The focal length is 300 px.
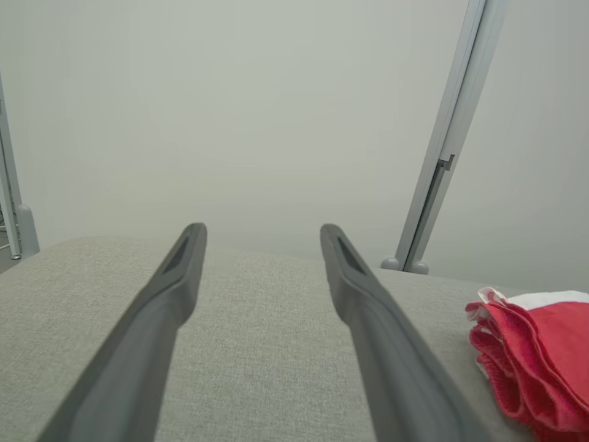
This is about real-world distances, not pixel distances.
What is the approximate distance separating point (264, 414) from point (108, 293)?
0.215 metres

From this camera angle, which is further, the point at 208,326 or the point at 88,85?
the point at 88,85

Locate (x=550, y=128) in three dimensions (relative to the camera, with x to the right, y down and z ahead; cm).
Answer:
(52.2, -18.9, 62.6)

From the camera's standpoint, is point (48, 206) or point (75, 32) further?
point (48, 206)

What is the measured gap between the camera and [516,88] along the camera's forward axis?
600mm

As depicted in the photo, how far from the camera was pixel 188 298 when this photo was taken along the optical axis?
79 millimetres

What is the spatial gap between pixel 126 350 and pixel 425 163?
2.307ft

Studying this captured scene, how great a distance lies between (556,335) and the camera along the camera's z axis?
252 mm

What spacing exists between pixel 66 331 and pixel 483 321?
0.379m

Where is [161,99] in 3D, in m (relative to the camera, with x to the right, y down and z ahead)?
(-0.291, -0.268, 0.632)

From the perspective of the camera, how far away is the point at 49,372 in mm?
224

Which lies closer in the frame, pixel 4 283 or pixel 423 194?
pixel 4 283

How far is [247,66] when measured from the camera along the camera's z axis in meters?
0.601

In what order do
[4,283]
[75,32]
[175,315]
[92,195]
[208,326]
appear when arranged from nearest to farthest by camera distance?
1. [175,315]
2. [208,326]
3. [4,283]
4. [75,32]
5. [92,195]

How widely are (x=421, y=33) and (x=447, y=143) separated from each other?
0.225m

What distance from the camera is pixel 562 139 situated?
2.078ft

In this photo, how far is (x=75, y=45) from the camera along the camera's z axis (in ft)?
1.945

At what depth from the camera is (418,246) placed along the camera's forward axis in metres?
0.749

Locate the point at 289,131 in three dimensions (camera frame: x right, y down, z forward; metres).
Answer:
(-0.011, -0.195, 0.650)

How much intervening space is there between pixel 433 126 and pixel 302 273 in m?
0.447

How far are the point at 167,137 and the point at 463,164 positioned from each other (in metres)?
0.659

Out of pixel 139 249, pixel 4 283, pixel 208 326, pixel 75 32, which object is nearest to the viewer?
pixel 208 326

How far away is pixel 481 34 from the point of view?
570mm
